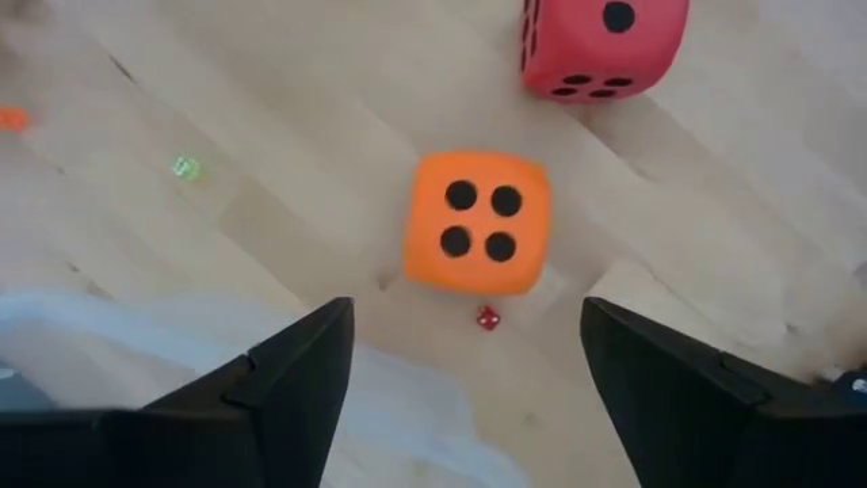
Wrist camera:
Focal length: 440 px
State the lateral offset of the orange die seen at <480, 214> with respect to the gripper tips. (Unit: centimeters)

right 1.6 cm

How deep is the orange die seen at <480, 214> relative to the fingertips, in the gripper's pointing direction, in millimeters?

140 mm

